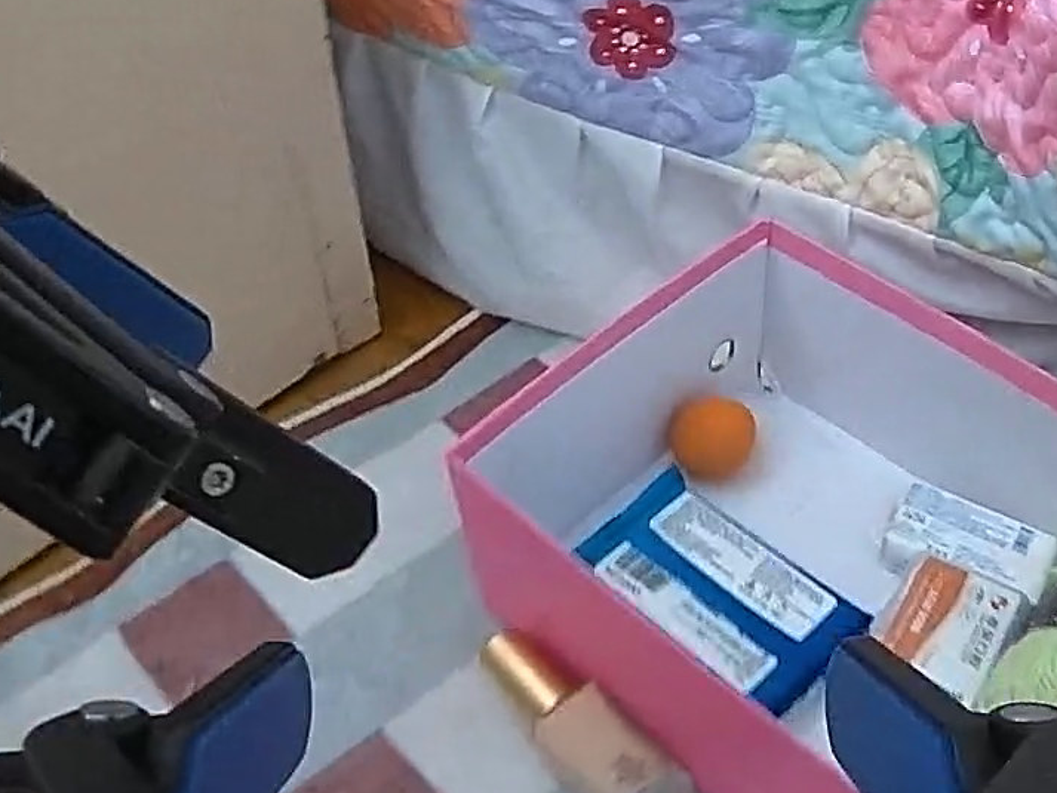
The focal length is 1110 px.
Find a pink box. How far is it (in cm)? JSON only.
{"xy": [642, 641], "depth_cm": 37.9}
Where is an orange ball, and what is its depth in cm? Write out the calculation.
Position in the image: (713, 435)
Edges: (666, 439), (759, 439)
Span in pixels = 759 − 666 = 93 px
Actual span ≈ 4.5 cm
Depth = focal length × actual span / span in pixels = 1110 × 4.5 / 93 = 53.7 cm
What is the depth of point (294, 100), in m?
0.511
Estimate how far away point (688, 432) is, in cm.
52.9
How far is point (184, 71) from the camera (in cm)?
45.7
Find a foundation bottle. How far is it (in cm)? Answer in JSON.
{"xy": [589, 752], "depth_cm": 41.8}
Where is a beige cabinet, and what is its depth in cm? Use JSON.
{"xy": [14, 52], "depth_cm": 39.2}
